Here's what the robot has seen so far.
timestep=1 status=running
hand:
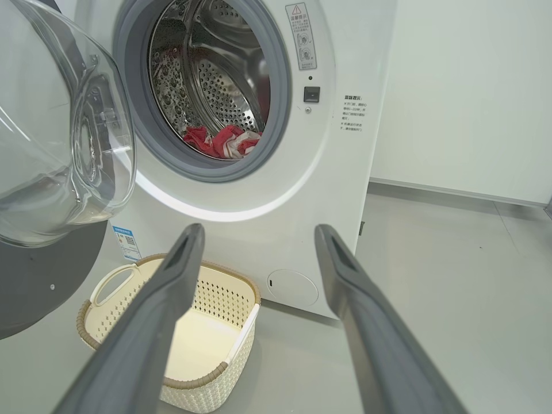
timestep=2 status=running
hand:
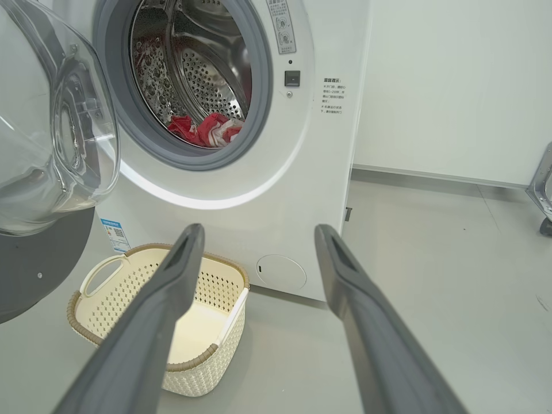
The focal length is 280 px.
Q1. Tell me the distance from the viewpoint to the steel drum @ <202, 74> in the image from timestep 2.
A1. Its depth is about 74.5 cm.

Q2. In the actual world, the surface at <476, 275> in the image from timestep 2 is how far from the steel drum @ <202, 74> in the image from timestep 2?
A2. The distance is about 84.5 cm.

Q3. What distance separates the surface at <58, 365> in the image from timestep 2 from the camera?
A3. Approximately 47.0 cm.

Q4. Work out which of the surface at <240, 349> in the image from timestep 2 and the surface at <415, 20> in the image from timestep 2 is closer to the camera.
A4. That would be the surface at <240, 349> in the image from timestep 2.

